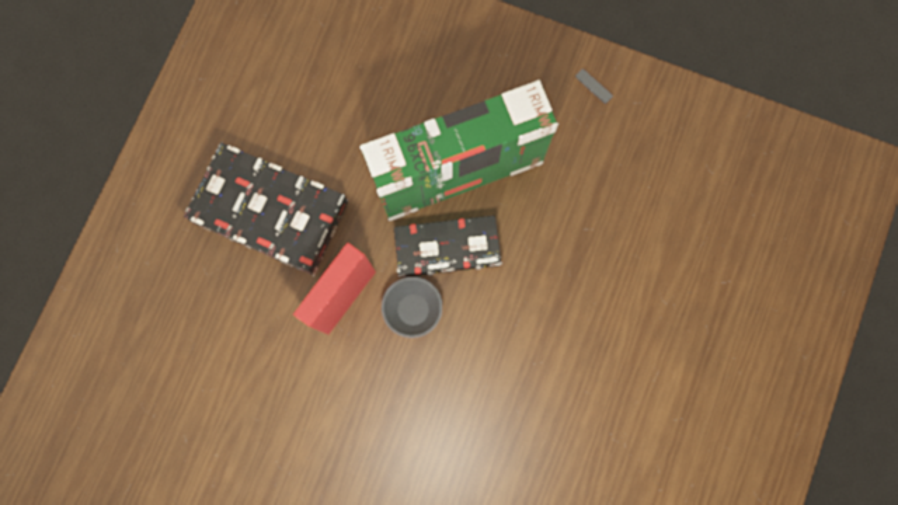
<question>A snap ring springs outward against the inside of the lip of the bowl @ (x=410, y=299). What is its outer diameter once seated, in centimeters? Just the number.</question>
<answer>7.7</answer>
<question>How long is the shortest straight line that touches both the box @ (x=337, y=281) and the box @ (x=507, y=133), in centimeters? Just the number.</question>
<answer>7.2</answer>
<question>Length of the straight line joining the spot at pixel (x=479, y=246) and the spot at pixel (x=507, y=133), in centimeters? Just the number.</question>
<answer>18.8</answer>
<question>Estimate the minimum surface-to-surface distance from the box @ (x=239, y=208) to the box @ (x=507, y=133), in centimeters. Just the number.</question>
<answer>4.6</answer>
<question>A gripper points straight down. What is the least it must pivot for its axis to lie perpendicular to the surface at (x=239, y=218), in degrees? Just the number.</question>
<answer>0</answer>
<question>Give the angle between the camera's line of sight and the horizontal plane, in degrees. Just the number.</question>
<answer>80</answer>
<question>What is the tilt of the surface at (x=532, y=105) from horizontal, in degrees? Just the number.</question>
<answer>0</answer>
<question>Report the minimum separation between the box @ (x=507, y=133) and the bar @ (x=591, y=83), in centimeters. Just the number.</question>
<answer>10.7</answer>
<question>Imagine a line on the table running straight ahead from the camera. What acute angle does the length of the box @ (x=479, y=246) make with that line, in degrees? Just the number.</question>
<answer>86</answer>
